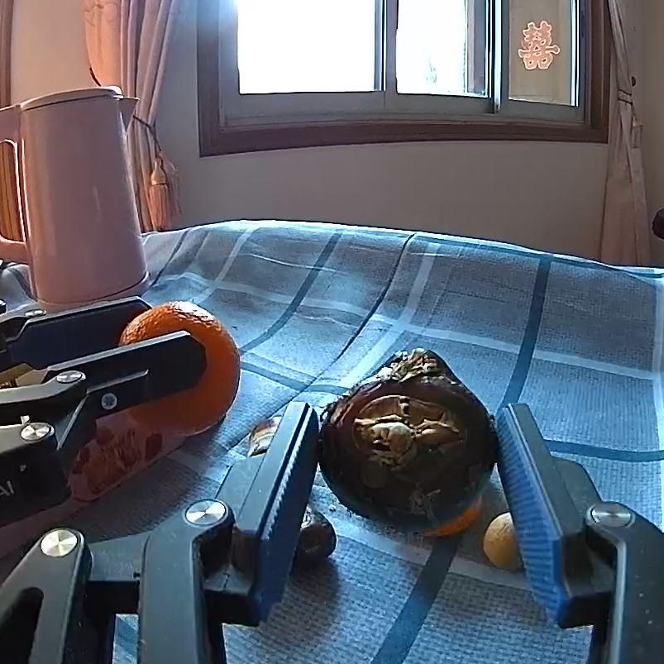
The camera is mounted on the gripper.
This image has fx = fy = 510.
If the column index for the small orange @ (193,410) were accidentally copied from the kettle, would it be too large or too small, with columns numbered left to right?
Too small.
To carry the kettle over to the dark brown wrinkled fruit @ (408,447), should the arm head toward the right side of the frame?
Yes.
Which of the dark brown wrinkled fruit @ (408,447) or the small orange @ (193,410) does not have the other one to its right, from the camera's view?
The dark brown wrinkled fruit.
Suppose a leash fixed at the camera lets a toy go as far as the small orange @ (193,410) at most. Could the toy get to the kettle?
No.
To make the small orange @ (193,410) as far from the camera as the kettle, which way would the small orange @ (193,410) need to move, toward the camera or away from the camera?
Away from the camera.
